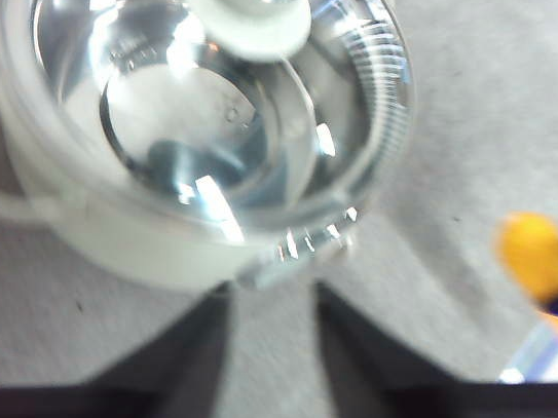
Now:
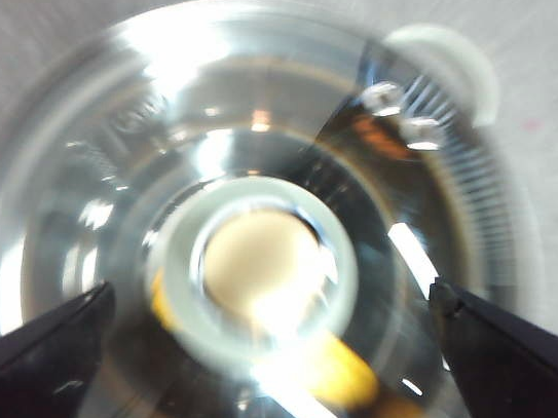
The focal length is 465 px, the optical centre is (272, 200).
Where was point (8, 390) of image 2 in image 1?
on the gripper
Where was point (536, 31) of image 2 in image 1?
[423, 42]
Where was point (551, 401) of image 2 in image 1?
on the gripper
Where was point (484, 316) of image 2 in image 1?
on the gripper
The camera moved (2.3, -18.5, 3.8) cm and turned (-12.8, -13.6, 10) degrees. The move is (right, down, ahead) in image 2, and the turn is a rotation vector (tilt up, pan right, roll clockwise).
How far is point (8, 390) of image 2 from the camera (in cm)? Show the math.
Match in image 1: it moves with the camera, so can't triangulate
Depth by eye ≈ 8.5 cm
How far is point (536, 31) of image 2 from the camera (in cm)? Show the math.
Match in image 1: (423, 42)
Lens distortion: small
With the camera's turn undone = (423, 42) rotated by (12.8, 13.6, -10) degrees = (538, -156)
Shift in y = -156 − 31 = -187 px
Pixels from centre = -156 − 200 = -356 px
Depth = (focal length × move down − pixels from centre × move ahead) ÷ shift = (465 × (-18.5) − (-356) × 3.8) ÷ (-187) = (-8602.5 − (-1352.8)) ÷ (-187) = -7249.7 ÷ (-187) = 38.8 cm
